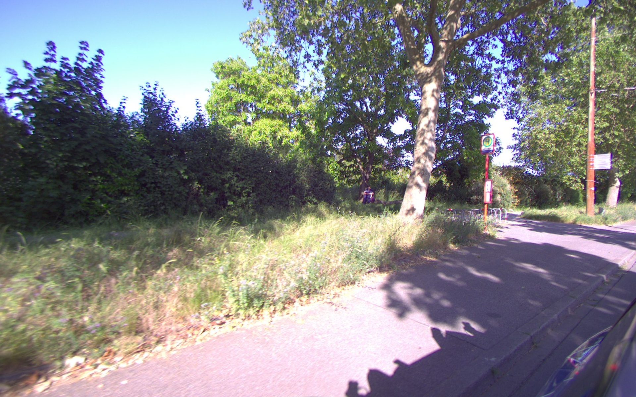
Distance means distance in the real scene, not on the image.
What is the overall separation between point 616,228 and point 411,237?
1368cm

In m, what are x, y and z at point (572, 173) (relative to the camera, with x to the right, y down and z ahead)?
(18.55, -1.48, 23.57)

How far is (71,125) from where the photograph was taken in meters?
7.83

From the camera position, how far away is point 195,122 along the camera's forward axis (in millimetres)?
10187

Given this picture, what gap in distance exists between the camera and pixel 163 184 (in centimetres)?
918

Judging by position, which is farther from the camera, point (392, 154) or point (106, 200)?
point (392, 154)

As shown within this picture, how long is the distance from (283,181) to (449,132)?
15.6 meters

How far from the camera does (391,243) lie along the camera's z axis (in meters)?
6.40

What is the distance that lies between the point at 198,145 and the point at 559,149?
79.5 feet

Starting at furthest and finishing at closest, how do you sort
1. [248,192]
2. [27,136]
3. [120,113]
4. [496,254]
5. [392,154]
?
[392,154] → [248,192] → [120,113] → [27,136] → [496,254]

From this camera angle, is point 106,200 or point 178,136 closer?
point 106,200

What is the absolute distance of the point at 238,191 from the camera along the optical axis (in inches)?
422

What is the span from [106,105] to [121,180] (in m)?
2.01

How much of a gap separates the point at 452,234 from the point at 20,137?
10.5 m

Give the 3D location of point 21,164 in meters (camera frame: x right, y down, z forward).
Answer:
(-6.69, -0.66, 7.52)

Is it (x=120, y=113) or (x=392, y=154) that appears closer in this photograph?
(x=120, y=113)

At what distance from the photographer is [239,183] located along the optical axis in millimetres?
10602

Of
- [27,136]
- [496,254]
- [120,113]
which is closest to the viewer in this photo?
[496,254]

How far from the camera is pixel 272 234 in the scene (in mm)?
6609

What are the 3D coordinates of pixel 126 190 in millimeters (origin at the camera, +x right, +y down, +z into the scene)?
(-5006, -102, 8770)

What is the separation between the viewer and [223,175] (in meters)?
10.3

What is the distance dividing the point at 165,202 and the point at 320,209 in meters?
5.64

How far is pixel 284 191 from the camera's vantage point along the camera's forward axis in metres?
11.9
